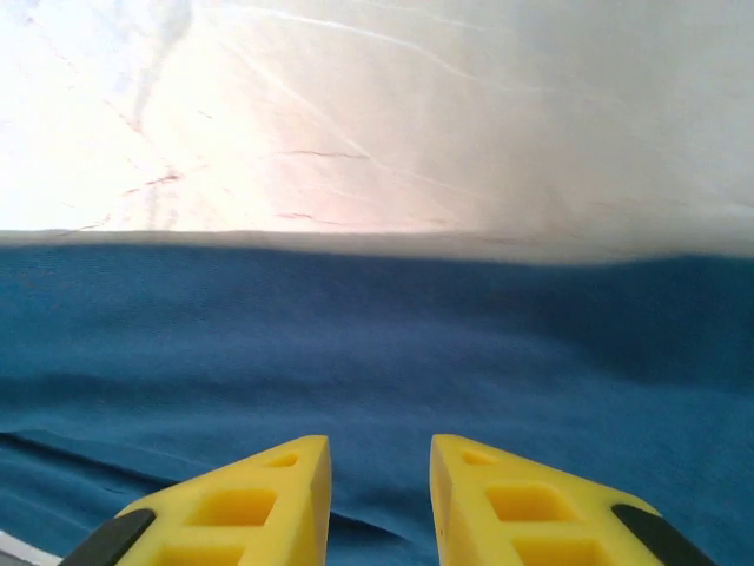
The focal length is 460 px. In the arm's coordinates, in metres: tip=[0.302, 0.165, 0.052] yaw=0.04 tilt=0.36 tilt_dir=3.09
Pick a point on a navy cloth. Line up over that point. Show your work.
Navy cloth: pixel (158, 364)
Going straight down, the gripper lands at: (425, 362)
Gap right in the picture ≈ -0.095 m
Gap up in the picture ≈ -0.021 m
Picture right, in the arm's axes = (cos(yaw), sin(yaw)) = (cos(0.04), sin(0.04)) = (0.999, 0.040)
Picture up, in the arm's axes = (-sin(yaw), cos(yaw)) = (-0.040, 0.999)
Move = gap right · picture right + gap up · picture up = -0.095 · (0.999, 0.040) + (-0.021) · (-0.040, 0.999) = (-0.094, -0.025) m
Target = tip + move = (0.302, 0.165) + (-0.094, -0.025) = (0.208, 0.140) m
Length of the move = √((-0.094)² + (-0.025)²) = 0.097 m
Lined up before moving (within 0.02 m)? 0.097 ≥ 0.02, so no
